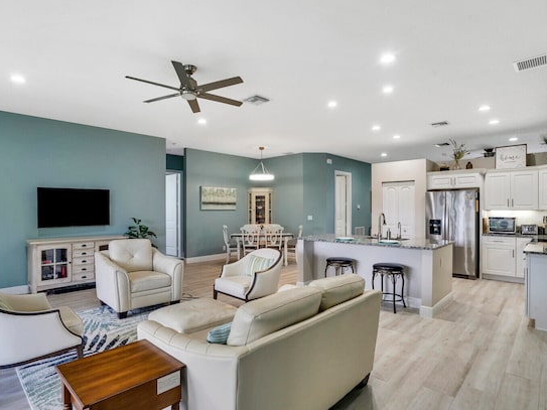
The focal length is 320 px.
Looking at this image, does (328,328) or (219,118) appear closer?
(328,328)

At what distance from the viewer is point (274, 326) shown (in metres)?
1.67

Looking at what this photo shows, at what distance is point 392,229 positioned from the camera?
707cm

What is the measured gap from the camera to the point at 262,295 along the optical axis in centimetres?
399

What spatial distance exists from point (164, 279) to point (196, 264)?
3510mm

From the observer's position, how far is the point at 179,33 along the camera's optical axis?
264 cm

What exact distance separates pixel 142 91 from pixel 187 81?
1.25m

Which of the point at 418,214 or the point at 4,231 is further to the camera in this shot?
the point at 418,214

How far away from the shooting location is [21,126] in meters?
4.83

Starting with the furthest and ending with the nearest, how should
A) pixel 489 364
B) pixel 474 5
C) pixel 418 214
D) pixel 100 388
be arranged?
1. pixel 418 214
2. pixel 489 364
3. pixel 474 5
4. pixel 100 388

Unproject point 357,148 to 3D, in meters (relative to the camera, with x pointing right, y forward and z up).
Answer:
(2.04, 8.06, 1.38)

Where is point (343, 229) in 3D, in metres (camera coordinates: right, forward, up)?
(2.03, 9.64, -0.72)

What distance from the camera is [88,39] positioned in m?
2.70

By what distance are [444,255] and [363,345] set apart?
282cm

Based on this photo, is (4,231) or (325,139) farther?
(325,139)

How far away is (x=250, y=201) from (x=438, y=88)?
5971mm

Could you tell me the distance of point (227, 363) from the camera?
4.70 feet

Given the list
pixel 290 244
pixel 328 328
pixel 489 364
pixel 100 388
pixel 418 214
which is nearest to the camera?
pixel 100 388

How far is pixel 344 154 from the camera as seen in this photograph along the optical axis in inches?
354

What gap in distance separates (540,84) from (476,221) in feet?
9.98

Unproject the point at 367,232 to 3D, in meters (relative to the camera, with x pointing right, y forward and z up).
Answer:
(3.08, 10.86, -0.90)

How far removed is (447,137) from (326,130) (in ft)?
8.24

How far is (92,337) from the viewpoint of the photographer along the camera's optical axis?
10.5 feet
